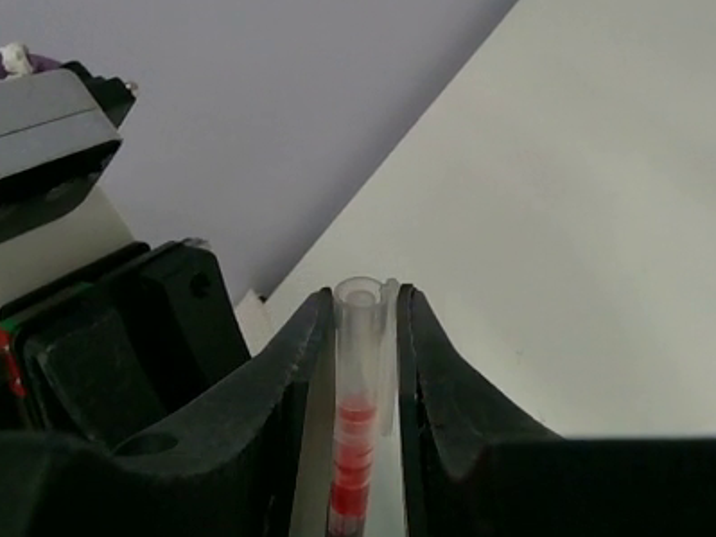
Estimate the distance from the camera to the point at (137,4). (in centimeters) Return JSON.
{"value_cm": 52.1}
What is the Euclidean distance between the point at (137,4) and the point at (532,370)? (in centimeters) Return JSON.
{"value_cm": 38.4}
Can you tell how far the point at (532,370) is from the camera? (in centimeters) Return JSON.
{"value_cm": 42.7}
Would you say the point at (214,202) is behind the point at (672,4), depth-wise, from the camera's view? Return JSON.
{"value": true}
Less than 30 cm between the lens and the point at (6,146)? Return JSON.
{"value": true}
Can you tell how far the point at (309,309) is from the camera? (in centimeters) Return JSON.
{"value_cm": 13.2}
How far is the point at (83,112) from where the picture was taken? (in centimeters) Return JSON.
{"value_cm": 17.3}
